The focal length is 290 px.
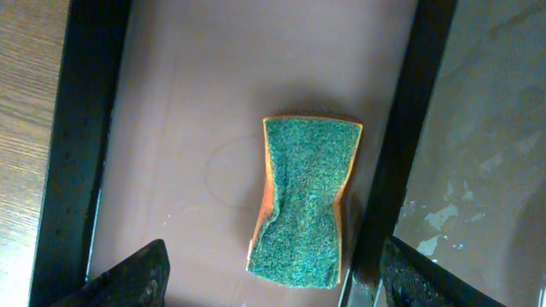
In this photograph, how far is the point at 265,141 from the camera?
16.5 cm

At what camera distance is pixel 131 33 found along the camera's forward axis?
18.9 cm

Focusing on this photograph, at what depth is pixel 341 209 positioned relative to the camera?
17.8 cm

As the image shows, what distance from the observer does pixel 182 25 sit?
0.18 meters

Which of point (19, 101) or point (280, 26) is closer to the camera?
point (280, 26)

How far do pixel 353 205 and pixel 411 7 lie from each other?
0.403ft

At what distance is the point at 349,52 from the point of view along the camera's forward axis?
172mm

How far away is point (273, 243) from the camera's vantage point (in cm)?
16.3

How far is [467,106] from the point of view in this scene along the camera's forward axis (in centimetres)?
16.7

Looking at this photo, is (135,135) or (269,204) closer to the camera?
(269,204)

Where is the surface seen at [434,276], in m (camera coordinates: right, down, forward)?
(0.038, 0.029, 0.066)

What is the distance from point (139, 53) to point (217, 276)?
157 millimetres

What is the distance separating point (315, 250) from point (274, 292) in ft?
0.17

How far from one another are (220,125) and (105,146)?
0.268ft

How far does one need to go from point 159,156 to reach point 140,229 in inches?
2.08

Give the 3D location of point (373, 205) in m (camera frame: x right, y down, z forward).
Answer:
(0.060, 0.031, 0.171)

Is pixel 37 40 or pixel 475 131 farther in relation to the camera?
pixel 37 40

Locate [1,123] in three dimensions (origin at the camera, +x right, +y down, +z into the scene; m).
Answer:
(-0.199, -0.022, 0.211)

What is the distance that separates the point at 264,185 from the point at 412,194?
9.2 cm

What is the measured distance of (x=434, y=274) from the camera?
0.220 feet

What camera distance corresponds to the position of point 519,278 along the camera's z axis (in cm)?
16.9

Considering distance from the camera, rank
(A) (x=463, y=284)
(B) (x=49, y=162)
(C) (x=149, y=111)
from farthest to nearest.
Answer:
1. (C) (x=149, y=111)
2. (B) (x=49, y=162)
3. (A) (x=463, y=284)

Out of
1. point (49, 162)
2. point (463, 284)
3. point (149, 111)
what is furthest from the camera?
point (149, 111)
